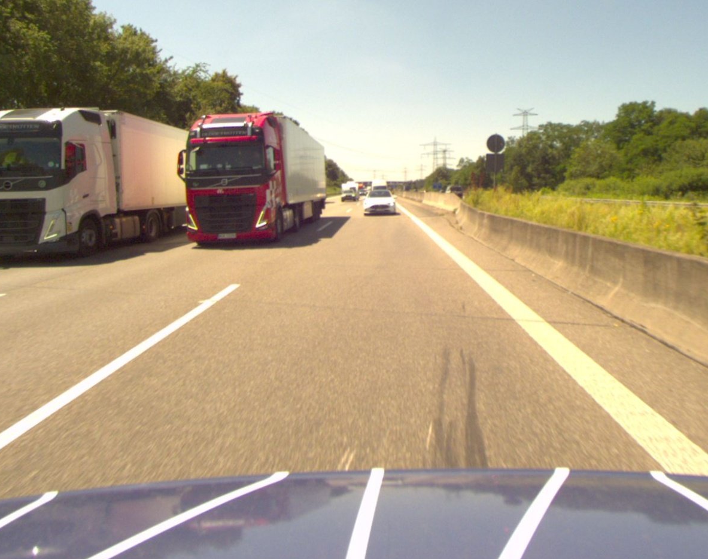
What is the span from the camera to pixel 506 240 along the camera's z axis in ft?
38.9

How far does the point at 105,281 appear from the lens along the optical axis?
434 inches

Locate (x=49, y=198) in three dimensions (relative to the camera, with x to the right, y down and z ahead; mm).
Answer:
(-7167, -1967, 13016)

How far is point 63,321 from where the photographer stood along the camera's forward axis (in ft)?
25.2

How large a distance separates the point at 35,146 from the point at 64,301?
6.03m

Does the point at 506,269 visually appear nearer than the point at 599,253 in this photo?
No

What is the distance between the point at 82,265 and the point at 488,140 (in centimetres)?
1492

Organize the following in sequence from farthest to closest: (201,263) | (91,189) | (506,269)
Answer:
(91,189), (201,263), (506,269)

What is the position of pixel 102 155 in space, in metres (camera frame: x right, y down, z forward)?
(-6.78, -3.37, 14.68)

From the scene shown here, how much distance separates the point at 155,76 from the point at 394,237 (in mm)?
27441

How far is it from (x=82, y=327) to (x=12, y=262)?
357 inches

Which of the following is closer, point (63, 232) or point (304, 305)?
point (304, 305)

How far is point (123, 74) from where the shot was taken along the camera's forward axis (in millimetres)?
35216

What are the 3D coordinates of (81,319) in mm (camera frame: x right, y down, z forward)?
(-3676, 499, 7705)

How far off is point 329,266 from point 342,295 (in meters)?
3.20

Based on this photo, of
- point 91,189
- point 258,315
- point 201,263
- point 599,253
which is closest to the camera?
point 599,253

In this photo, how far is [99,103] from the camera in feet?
106

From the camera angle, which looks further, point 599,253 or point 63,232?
point 63,232

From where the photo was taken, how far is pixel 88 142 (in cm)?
1399

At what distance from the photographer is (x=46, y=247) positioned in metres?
13.2

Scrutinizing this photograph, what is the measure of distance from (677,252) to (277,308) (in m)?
5.12

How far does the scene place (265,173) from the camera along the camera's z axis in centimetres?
1518

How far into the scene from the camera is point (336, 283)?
962 cm
